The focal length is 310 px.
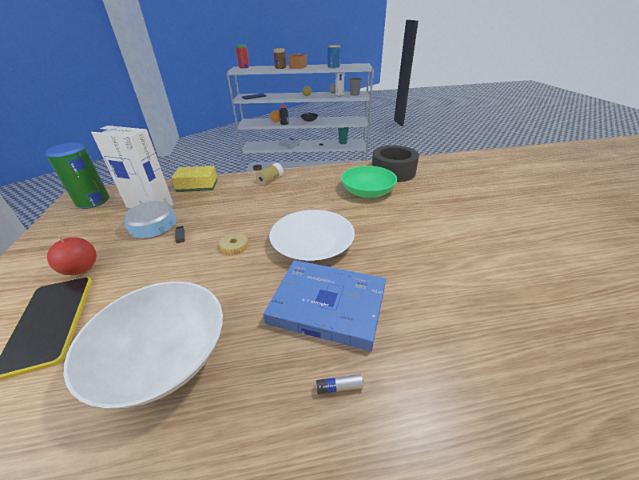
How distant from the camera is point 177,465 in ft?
0.942

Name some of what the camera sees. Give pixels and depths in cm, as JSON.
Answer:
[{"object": "phone", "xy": [45, 328], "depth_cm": 40.4}, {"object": "box", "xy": [327, 304], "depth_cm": 40.8}, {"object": "bowl", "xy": [144, 345], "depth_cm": 38.5}, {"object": "sponge", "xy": [195, 178], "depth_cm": 69.0}]

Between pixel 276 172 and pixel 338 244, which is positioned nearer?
pixel 338 244

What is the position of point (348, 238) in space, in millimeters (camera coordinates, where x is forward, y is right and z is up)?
(527, 50, 3)

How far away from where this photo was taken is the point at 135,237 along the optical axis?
565 millimetres

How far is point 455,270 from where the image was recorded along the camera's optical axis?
48.4 centimetres

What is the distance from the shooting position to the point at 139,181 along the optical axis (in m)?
0.598

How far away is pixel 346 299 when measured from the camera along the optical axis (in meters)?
0.414

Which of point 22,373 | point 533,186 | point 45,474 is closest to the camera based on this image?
point 45,474

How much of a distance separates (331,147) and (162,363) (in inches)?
75.20

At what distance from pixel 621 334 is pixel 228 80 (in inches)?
78.67

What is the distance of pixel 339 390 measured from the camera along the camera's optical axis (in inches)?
13.02

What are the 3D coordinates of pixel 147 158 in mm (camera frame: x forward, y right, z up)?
(578, -322, 153)

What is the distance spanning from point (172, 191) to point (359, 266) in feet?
1.580

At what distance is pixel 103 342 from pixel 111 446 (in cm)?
11.6

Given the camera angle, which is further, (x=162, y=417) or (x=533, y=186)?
(x=533, y=186)

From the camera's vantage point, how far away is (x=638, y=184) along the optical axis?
2.260ft

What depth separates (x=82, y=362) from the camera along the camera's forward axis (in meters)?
0.336
